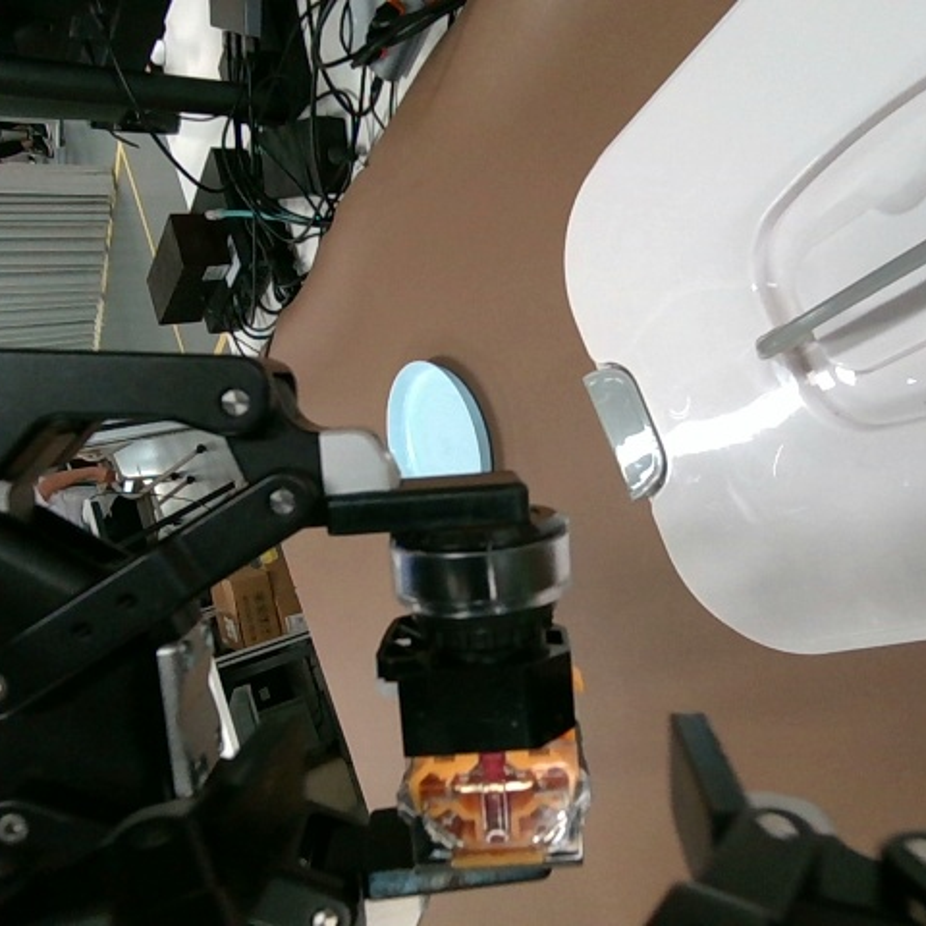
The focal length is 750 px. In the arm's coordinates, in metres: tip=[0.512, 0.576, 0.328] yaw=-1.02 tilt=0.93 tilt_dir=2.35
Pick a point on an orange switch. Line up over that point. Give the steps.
Orange switch: pixel (483, 666)
Spot straight below the gripper: (483, 737)
Offset right in the picture ≈ 0.001 m
Offset up in the picture ≈ 0.019 m
Picture right, in the arm's axes = (cos(yaw), sin(yaw)) = (cos(-1.02), sin(-1.02)) = (0.523, -0.852)
Picture up, in the arm's axes = (-sin(yaw), cos(yaw)) = (0.852, 0.523)
Move = offset right * picture right + offset up * picture up = 0.001 * (0.523, -0.852) + 0.019 * (0.852, 0.523) = (0.017, 0.009) m
Goal = tip + move = (0.512, 0.576) + (0.017, 0.009) = (0.529, 0.585) m
Length of the move = sqrt(0.017^2 + 0.009^2) = 0.019 m
Lined up to begin with (within 0.02 m)? 0.019 < 0.02, so yes
